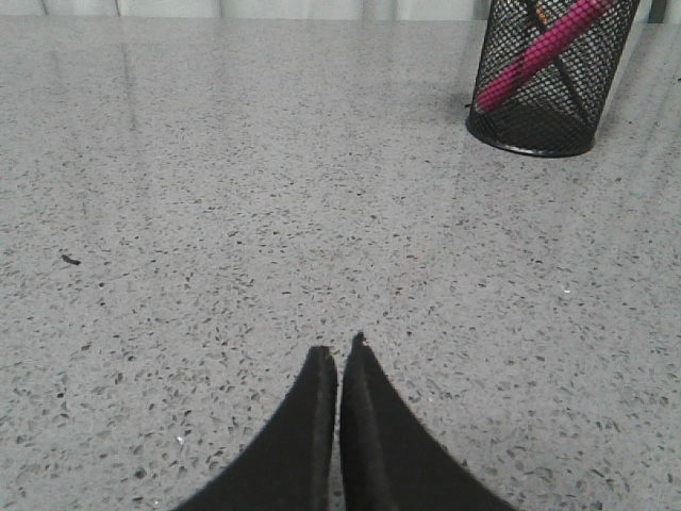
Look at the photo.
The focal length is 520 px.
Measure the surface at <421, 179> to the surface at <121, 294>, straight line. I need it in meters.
0.165 meters.
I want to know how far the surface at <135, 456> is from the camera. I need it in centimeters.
14.9 centimeters.
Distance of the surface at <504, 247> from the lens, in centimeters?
24.0 centimeters.
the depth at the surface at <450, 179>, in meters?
0.291 meters.
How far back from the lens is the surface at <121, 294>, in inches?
8.0 inches.
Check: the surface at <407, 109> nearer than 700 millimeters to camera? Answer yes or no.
Yes.
